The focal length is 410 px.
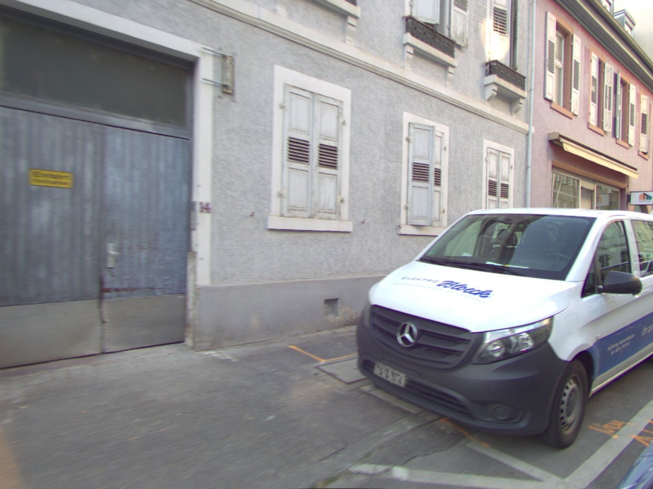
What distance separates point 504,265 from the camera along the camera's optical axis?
3408 millimetres

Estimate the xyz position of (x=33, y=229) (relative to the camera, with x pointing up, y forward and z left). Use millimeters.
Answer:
(143, 4091, 2878)

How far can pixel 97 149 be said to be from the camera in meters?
4.40

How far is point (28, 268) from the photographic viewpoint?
4.08 m

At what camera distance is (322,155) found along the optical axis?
240 inches

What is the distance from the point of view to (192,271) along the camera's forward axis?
4.93 metres

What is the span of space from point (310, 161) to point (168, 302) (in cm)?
263

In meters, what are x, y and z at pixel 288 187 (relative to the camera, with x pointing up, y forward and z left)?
(0.77, 5.64, 0.52)

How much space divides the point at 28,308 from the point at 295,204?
3.18m

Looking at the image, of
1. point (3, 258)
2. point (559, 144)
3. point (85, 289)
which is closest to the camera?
point (3, 258)

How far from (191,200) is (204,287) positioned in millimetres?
1043

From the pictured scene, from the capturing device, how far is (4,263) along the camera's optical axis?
3.94 metres

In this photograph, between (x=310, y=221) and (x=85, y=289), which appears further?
(x=310, y=221)

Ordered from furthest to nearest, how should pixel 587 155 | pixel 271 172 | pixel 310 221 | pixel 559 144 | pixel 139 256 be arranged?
pixel 587 155, pixel 559 144, pixel 310 221, pixel 271 172, pixel 139 256

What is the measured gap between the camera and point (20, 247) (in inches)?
159

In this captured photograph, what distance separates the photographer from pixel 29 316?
13.3ft

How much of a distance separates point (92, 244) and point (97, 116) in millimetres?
1318

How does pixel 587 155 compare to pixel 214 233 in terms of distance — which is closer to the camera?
pixel 214 233

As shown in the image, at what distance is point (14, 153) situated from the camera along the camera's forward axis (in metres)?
3.96

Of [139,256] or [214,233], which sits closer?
[139,256]

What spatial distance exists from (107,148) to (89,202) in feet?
1.97

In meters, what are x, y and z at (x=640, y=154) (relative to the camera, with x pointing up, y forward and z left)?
(3.43, 15.62, -12.47)

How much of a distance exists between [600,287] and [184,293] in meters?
4.35
